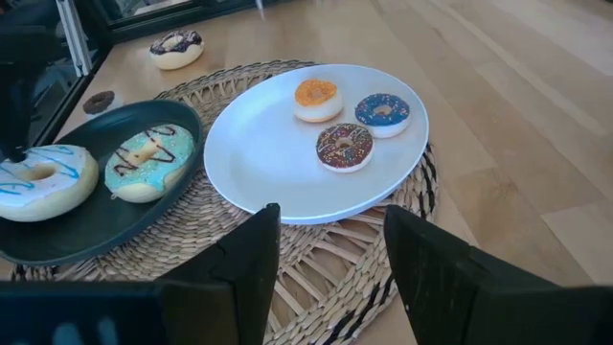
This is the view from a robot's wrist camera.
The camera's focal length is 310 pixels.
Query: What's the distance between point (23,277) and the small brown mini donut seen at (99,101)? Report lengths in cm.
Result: 24.2 centimetres
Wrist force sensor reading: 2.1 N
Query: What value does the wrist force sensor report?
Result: 2.1 N
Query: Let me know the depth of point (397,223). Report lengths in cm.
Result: 9.3 centimetres
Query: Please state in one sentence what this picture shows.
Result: The picture shows several decorated donuts, some on a white plate and some in a dark green dish, with black gripper fingers in the foreground.
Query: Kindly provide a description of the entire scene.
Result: A white plate holding three small donuts with orange, blue and brown toppings rests on a round woven mat on a wooden surface. To its left, a dark green dish holds two larger iced donuts, and further donuts lie on the wood beyond. Two black gripper fingers extend into the view from the bottom.
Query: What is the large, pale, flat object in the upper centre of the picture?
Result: A white plate.
